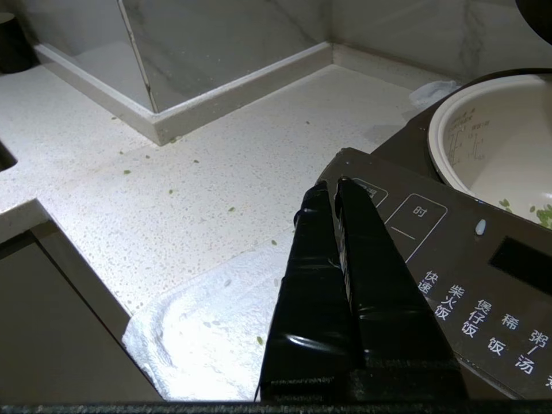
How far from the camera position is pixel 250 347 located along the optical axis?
0.321 metres

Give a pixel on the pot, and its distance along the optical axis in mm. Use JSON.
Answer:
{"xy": [549, 149], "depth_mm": 325}

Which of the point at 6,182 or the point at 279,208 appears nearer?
the point at 279,208

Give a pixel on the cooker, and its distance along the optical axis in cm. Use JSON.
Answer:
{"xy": [514, 299], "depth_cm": 12.6}

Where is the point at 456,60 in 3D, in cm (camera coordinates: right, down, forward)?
(30.1, -24.3, 58.7)

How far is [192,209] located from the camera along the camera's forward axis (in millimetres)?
469

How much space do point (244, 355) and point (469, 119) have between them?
0.902 ft

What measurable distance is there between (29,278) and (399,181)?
592 mm

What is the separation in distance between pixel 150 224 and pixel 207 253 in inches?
3.59

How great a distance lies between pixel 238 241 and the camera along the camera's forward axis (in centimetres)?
42.1

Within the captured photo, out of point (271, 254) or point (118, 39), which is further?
point (118, 39)

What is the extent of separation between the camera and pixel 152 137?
58.4cm

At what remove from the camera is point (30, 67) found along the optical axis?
32.97 inches

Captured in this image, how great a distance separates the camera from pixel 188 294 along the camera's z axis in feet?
1.213

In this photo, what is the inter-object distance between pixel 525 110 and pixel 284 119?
1.208ft

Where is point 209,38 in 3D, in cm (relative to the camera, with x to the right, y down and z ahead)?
(-10.0, -25.5, 56.9)

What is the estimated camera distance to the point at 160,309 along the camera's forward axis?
0.360 metres

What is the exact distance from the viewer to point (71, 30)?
2.117 ft

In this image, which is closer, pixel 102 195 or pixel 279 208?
pixel 279 208
